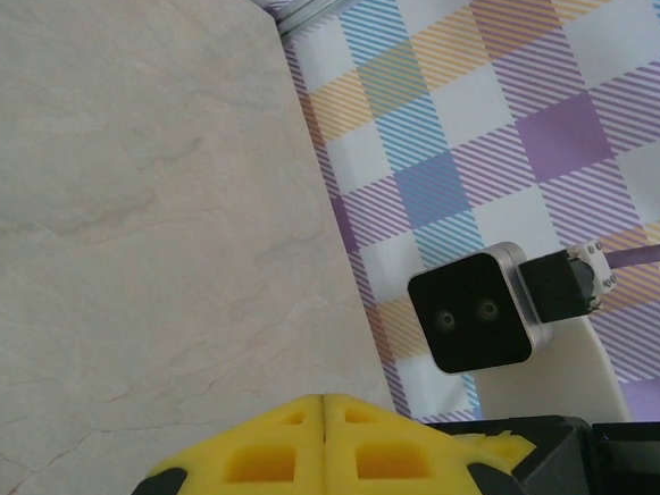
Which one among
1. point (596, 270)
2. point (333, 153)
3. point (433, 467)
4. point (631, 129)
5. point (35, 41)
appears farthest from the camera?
point (333, 153)

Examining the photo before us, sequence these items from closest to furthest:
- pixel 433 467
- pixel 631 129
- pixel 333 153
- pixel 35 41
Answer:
pixel 433 467, pixel 35 41, pixel 631 129, pixel 333 153

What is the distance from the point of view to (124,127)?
336mm

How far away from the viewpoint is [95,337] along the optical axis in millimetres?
262

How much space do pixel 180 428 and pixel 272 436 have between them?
0.255m

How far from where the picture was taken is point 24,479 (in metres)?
0.208

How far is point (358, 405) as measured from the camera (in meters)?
0.083

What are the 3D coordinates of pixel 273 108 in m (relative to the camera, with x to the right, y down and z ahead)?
(-0.072, -0.176, 0.562)

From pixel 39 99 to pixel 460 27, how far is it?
0.536 m

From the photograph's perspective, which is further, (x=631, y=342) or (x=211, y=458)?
(x=631, y=342)

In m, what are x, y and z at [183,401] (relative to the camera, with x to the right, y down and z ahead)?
(-0.100, 0.105, 0.302)

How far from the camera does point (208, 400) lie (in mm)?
321

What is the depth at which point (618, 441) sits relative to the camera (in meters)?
0.136

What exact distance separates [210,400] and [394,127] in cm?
47.8

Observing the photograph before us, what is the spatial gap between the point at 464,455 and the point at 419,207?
0.596 m

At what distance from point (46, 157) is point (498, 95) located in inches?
21.02

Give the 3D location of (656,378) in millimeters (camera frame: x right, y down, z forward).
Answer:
(386, 155, 529)

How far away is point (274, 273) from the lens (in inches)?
17.58

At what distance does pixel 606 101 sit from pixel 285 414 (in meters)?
0.608

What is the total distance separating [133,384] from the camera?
0.896 feet

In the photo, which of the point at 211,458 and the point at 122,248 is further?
the point at 122,248

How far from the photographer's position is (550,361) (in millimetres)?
166
